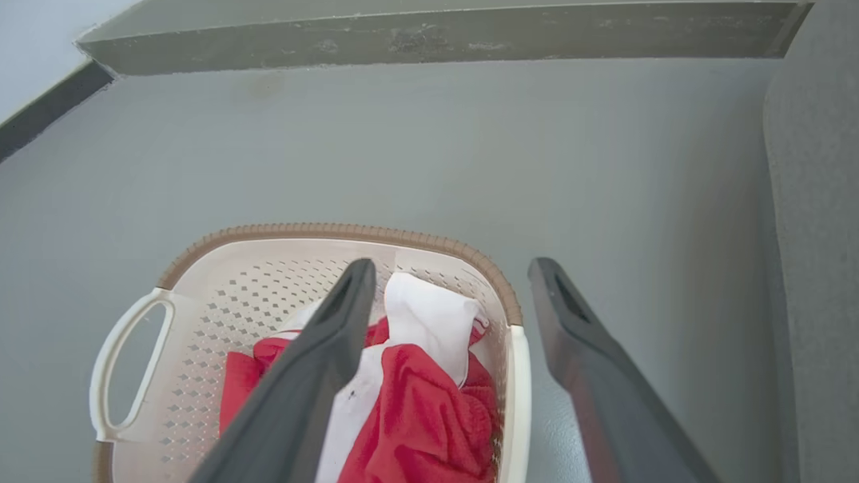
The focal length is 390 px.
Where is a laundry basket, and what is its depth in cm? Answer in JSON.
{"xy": [255, 270], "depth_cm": 33.3}
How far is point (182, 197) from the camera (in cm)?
52.0
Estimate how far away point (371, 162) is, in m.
0.48
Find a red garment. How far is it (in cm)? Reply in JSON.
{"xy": [418, 473], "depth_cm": 24.2}
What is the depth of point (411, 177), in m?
0.46
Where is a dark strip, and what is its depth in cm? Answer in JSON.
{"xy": [678, 29], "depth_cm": 43.0}
